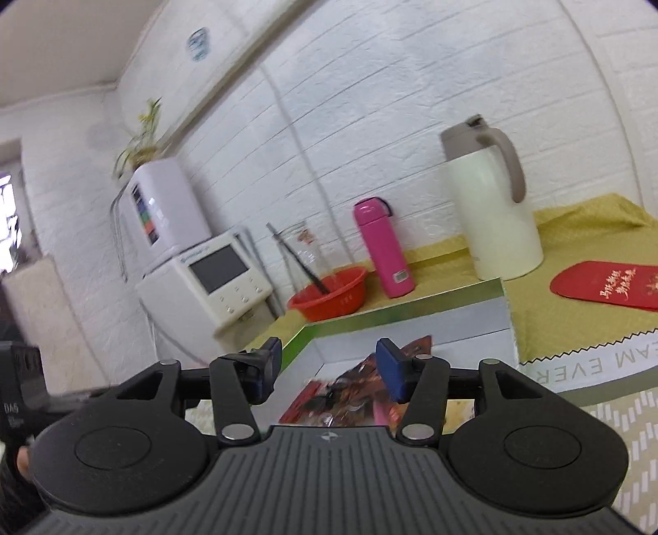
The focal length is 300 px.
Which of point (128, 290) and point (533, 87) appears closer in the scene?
point (533, 87)

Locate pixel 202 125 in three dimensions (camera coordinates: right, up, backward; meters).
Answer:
(-0.397, 0.437, -0.816)

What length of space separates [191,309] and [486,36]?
923 millimetres

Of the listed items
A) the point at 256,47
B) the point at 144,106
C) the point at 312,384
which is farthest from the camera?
the point at 144,106

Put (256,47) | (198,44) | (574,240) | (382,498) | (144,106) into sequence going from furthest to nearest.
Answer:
(144,106) > (198,44) > (256,47) > (574,240) > (382,498)

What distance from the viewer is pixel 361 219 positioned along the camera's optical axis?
1.909ft

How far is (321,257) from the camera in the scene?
2.116ft

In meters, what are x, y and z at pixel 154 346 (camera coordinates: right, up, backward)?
(-0.679, -0.307, -1.014)

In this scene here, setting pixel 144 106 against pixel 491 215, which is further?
pixel 144 106

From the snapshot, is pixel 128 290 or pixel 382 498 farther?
pixel 128 290

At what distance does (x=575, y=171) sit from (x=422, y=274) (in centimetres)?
38.5

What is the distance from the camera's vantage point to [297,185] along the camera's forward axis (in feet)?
2.40

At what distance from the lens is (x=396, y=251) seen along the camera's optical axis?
58.4 cm

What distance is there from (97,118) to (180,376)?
1.48 meters

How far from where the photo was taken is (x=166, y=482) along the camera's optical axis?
1.44 inches

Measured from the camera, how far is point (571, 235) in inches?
16.73

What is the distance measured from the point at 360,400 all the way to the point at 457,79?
0.55 m

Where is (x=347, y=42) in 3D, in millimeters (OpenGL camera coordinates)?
(35, 476, -523)

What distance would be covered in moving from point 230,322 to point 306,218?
0.32 meters

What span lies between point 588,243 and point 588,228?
0.04m

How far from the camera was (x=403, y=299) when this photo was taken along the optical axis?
575 mm

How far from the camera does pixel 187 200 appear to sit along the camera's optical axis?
31.89 inches

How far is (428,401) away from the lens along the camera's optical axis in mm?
68
